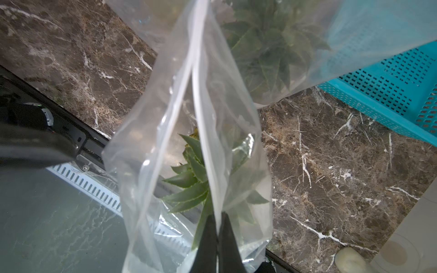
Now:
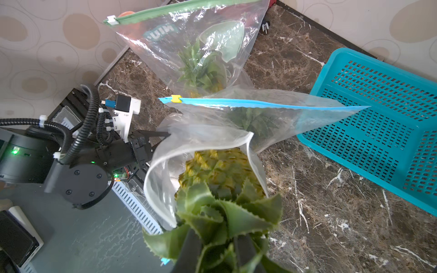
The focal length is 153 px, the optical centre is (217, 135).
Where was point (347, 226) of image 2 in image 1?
[349, 175]
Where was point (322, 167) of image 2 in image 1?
[331, 114]
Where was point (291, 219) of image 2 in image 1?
[294, 176]
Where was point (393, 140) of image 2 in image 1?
[412, 75]
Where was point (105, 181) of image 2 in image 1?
moved
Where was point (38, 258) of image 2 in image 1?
out of view
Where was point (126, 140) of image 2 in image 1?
moved
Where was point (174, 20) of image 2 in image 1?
out of view
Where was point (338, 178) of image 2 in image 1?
[347, 125]
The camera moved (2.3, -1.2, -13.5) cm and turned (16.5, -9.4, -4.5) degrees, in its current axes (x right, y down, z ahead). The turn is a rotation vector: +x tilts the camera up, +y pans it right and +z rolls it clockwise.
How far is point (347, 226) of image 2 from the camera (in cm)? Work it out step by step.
Same point in image 1: (349, 175)
Lens distortion: small, but non-square pixels can throw off triangulation
Depth by eye ≈ 41.7 cm
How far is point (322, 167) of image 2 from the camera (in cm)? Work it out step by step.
Same point in image 1: (331, 114)
Lens distortion: small
With the camera's turn undone = (331, 114) rotated by (-16.5, 9.4, 4.5) degrees = (377, 170)
Shift in x = 377 - 322 = 55 px
Pixels from centre = 377 - 217 = 160 px
Depth = (focal length * move right - pixels from centre * move ahead) / shift = (153 * 2.3 - 160 * (-13.5)) / 55 = (351.9 - (-2160)) / 55 = 2511.9 / 55 = 45.7 cm
